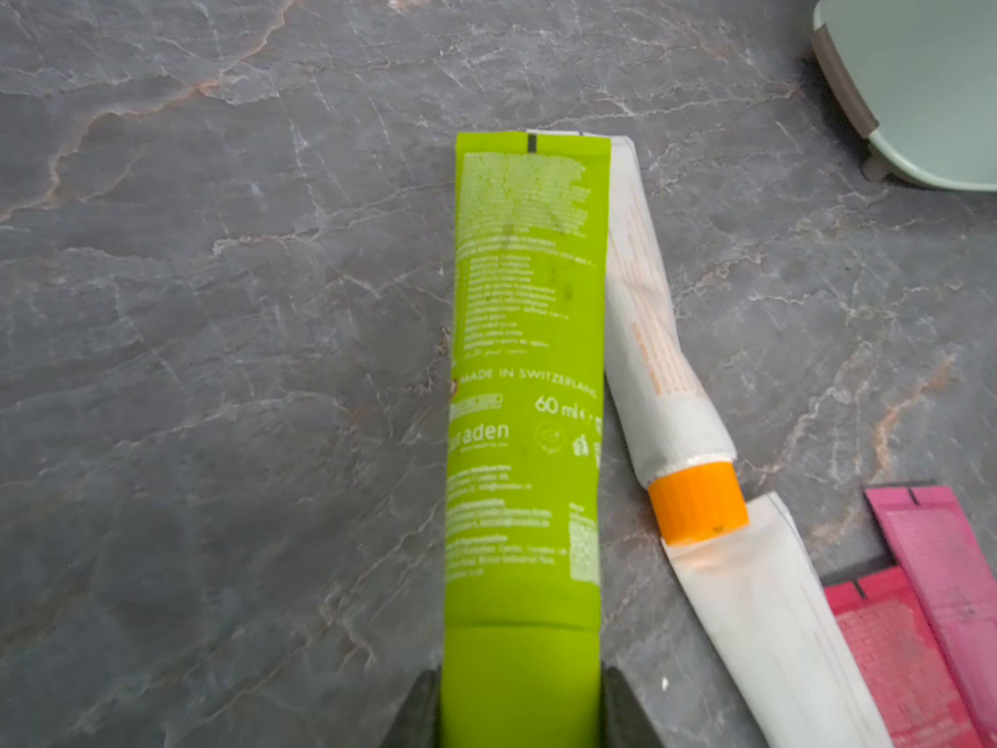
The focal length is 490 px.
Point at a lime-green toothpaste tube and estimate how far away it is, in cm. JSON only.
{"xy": [523, 613], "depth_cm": 7.7}
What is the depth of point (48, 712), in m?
0.12
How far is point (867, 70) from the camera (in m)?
0.26
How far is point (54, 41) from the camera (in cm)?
17.3
